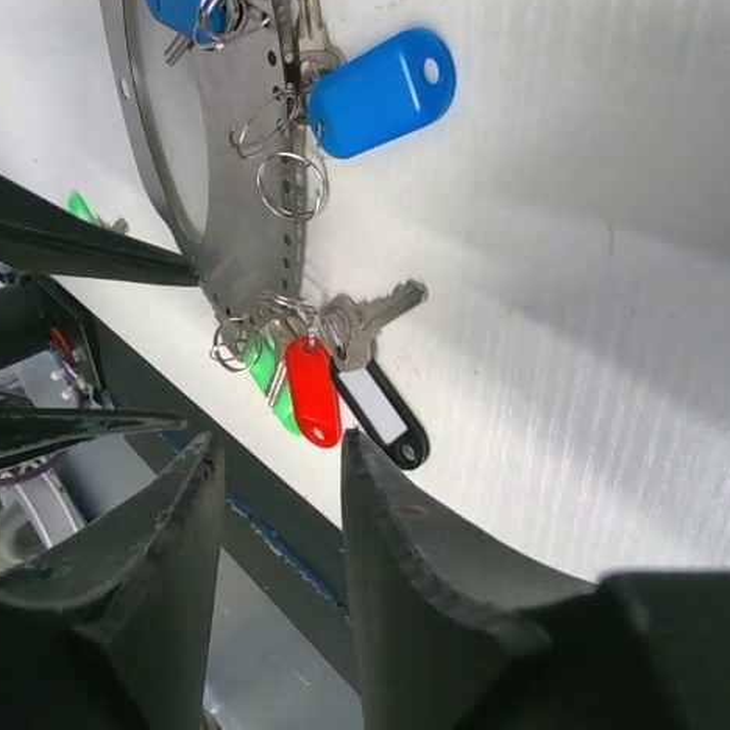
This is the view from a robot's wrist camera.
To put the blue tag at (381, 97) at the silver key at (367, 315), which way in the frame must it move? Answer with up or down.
down
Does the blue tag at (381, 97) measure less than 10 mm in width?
no
